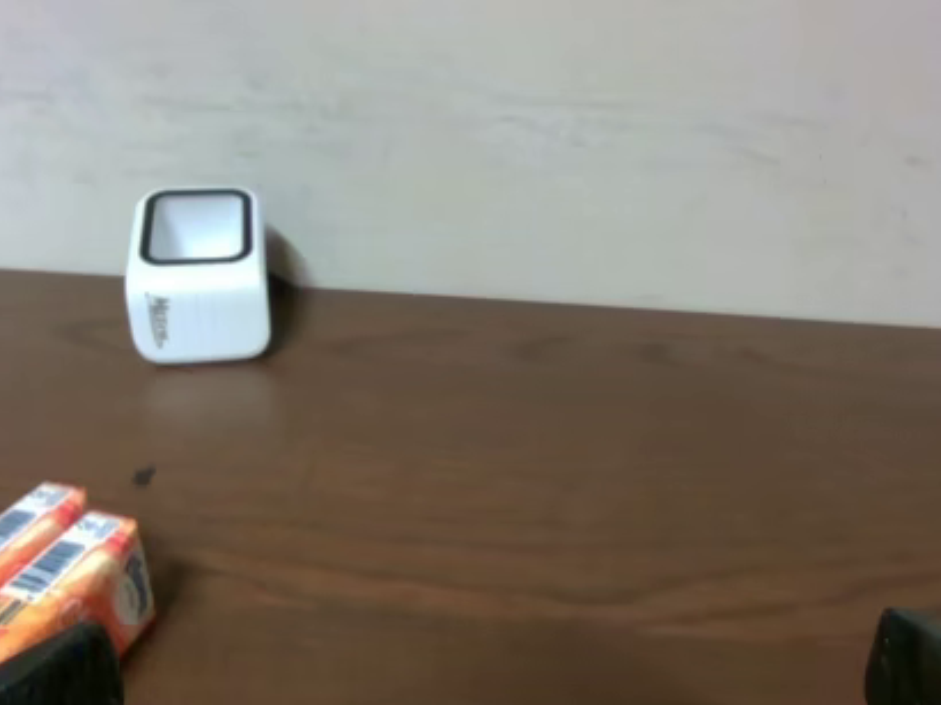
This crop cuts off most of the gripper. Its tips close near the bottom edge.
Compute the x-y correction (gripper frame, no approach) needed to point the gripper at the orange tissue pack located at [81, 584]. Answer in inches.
Go 5.5in left and 3.6in down.
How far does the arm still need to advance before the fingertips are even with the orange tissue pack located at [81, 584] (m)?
0.137m more.
